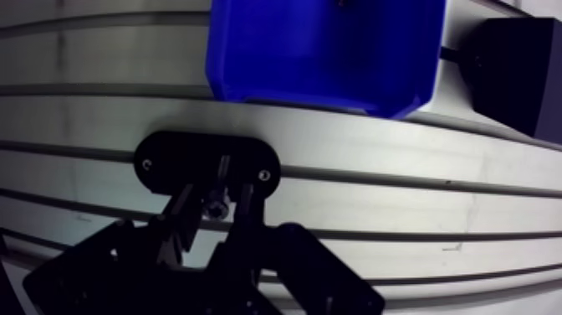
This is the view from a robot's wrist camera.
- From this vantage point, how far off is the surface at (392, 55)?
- about 16 centimeters
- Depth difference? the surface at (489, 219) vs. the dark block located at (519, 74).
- about 9 centimeters
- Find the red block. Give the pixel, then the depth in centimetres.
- No red block in view, so I can't say.
